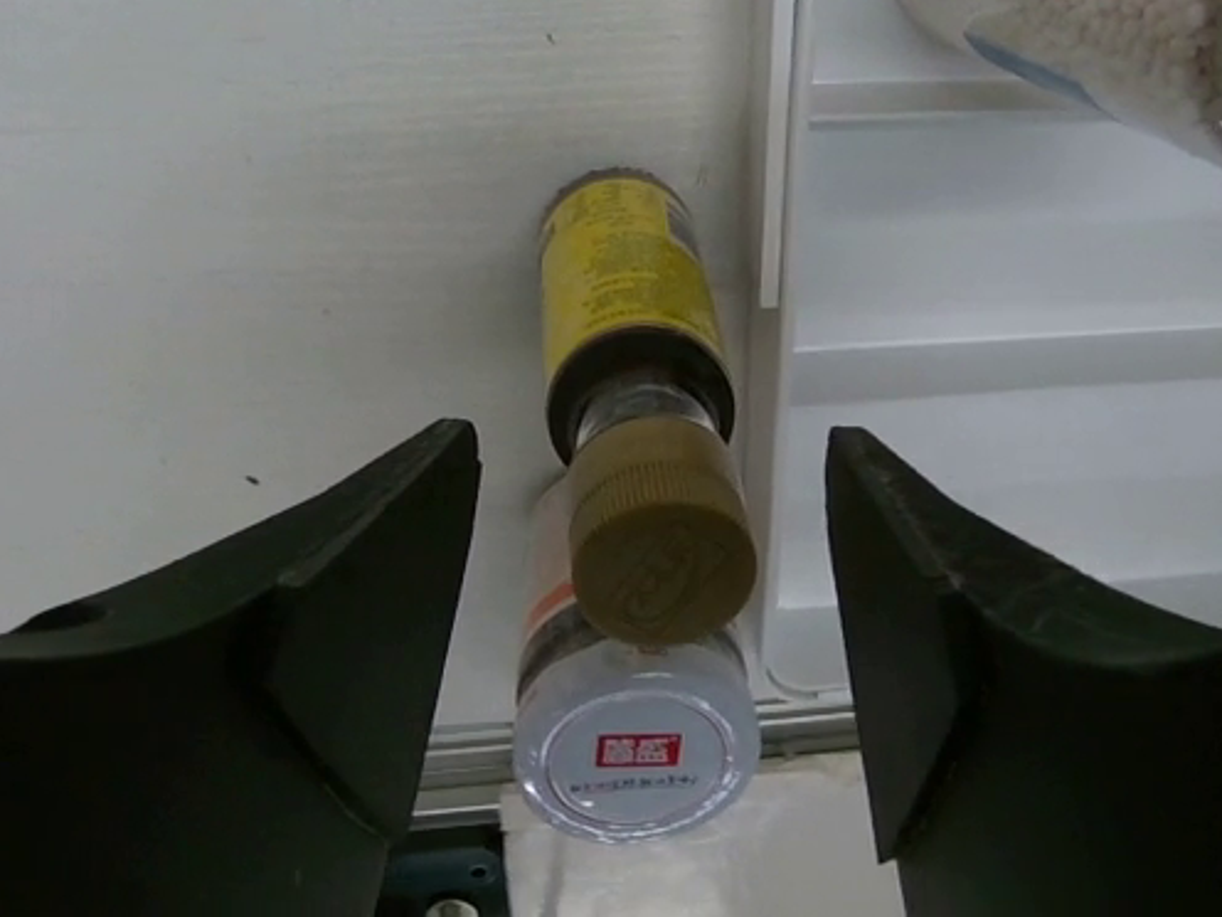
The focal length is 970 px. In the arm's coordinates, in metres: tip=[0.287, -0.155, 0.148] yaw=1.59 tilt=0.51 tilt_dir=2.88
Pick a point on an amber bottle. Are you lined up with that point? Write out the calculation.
Amber bottle: pixel (629, 329)
Going straight down, the gripper lands at: (646, 446)
Gap right in the image ≈ 0.001 m
Gap up in the image ≈ 0.005 m
Image right, in the arm's axes = (cos(yaw), sin(yaw)) = (cos(1.59), sin(1.59)) = (-0.019, 1.000)
Image up, in the arm's axes = (-sin(yaw), cos(yaw)) = (-1.000, -0.019)
Move = gap right × image right + gap up × image up = 0.001 × (-0.019, 1.000) + 0.005 × (-1.000, -0.019) = (-0.005, 0.001) m
New position = tip + move = (0.287, -0.155) + (-0.005, 0.001) = (0.282, -0.154) m
Distance to move = √((-0.005)² + 0.001²) = 0.005 m
Lined up (within 0.02 m)? 0.005 < 0.02, so yes
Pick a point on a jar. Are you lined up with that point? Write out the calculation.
Jar: pixel (639, 753)
Going straight down, the gripper lands at: (646, 446)
Gap right in the image ≈ 0.001 m
Gap up in the image ≈ -0.111 m
Image right, in the arm's axes = (cos(yaw), sin(yaw)) = (cos(1.59), sin(1.59)) = (-0.019, 1.000)
Image up, in the arm's axes = (-sin(yaw), cos(yaw)) = (-1.000, -0.019)
Move = gap right × image right + gap up × image up = 0.001 × (-0.019, 1.000) + (-0.111) × (-1.000, -0.019) = (0.111, 0.003) m
New position = tip + move = (0.287, -0.155) + (0.111, 0.003) = (0.398, -0.152) m
Distance to move = √(0.111² + 0.003²) = 0.111 m
Lined up (within 0.02 m)? 0.111 ≥ 0.02, so no
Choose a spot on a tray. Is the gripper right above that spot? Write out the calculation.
Tray: pixel (1043, 427)
Going straight down, the gripper lands at: (646, 446)
Gap right in the image ≈ 0.144 m
Gap up in the image ≈ -0.078 m
Image right, in the arm's axes = (cos(yaw), sin(yaw)) = (cos(1.59), sin(1.59)) = (-0.019, 1.000)
Image up, in the arm's axes = (-sin(yaw), cos(yaw)) = (-1.000, -0.019)
Move = gap right × image right + gap up × image up = 0.144 × (-0.019, 1.000) + (-0.078) × (-1.000, -0.019) = (0.075, 0.145) m
New position = tip + move = (0.287, -0.155) + (0.075, 0.145) = (0.362, -0.010) m
Distance to move = √(0.075² + 0.145²) = 0.163 m
Lined up (within 0.02 m)? 0.163 ≥ 0.02, so no
